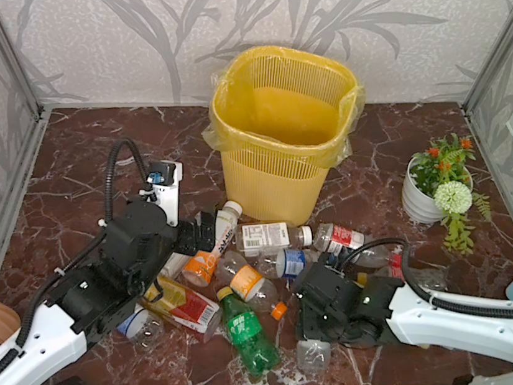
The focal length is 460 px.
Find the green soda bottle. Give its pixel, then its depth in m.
(257, 352), 0.835 m
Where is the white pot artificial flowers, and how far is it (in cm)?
(438, 181), 90.5 cm
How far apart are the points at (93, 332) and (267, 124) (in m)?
0.632
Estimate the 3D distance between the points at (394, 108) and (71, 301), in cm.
97.9
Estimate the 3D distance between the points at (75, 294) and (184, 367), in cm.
37.5
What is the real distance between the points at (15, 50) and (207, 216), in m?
0.735
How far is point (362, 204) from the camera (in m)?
1.044
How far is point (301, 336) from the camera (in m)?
0.755
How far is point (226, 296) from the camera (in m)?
0.862
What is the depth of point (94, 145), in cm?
115.4
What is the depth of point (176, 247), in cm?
66.1
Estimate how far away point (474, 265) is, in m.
0.944
